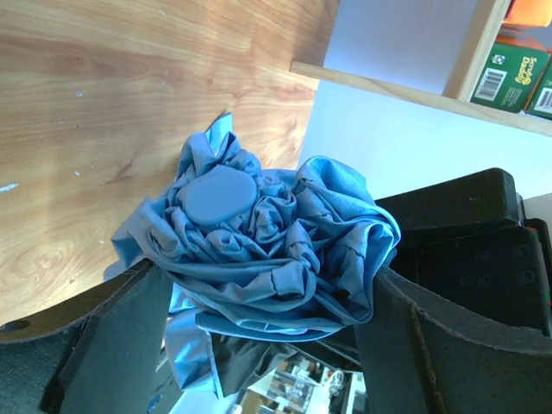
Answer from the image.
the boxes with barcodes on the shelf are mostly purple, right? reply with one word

green

I'd like the distance from the camera to pixel x=28, y=191. (in millimetres) Roughly is fine. Reply in plain English.

I'd estimate 163 mm.

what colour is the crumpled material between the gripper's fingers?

the crumpled material is blue.

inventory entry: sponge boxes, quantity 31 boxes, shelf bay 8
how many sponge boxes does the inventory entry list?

the entry lists 31 boxes.

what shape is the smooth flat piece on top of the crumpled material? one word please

round

